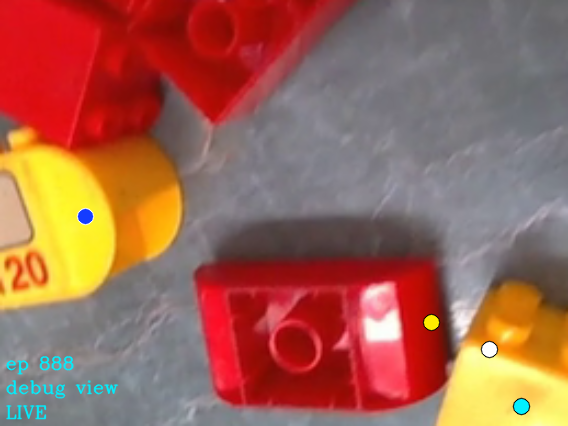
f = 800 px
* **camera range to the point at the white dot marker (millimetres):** 164
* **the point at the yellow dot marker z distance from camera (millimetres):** 190
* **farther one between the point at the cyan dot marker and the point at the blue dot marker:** point at the blue dot marker
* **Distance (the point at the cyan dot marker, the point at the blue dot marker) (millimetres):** 108
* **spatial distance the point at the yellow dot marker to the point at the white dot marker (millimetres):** 27
